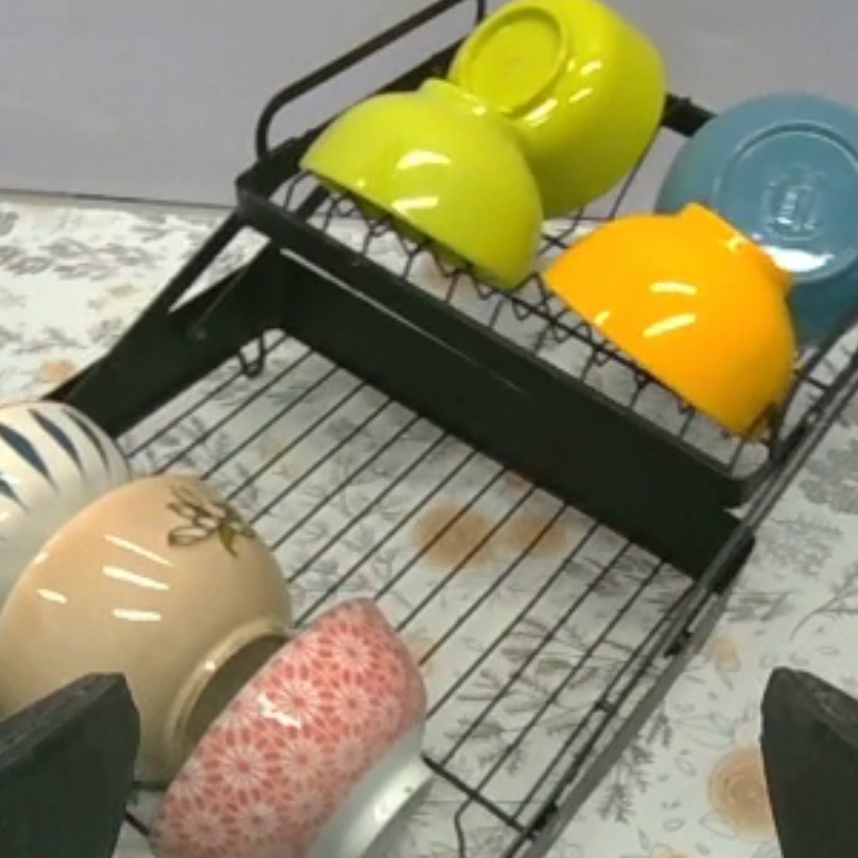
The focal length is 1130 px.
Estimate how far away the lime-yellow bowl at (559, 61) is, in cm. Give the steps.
Real size ≈ 9.7 cm
Edge pixels: (510, 4), (628, 169)
Apparent size = √((628 - 510)² + (169 - 4)²) = 203 px
Distance = focal length × real size / apparent size = 1130 × 9.7 / 203 = 54.0 cm
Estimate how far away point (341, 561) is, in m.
0.53
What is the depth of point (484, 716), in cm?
47.5
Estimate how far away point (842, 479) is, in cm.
58.5
